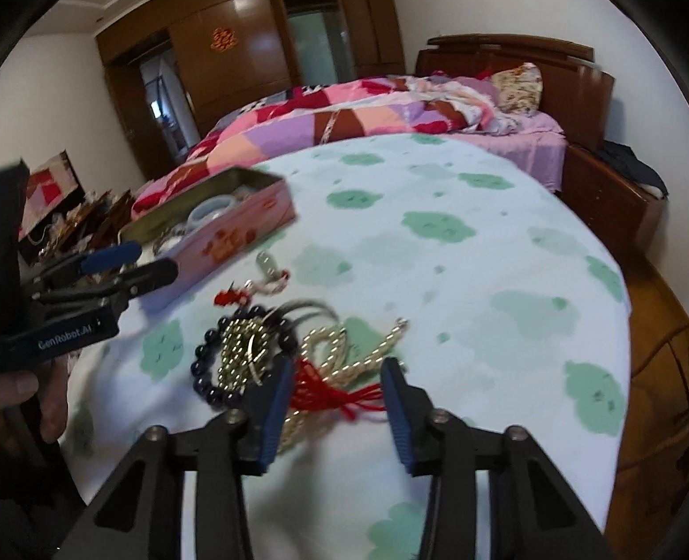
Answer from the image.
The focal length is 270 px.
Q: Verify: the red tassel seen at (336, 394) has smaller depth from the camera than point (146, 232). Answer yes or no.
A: Yes.
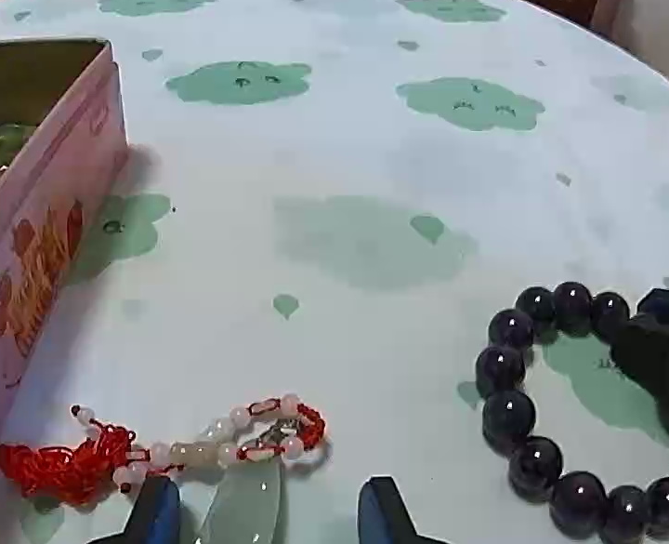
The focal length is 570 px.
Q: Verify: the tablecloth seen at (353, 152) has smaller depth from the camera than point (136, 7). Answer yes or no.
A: Yes.
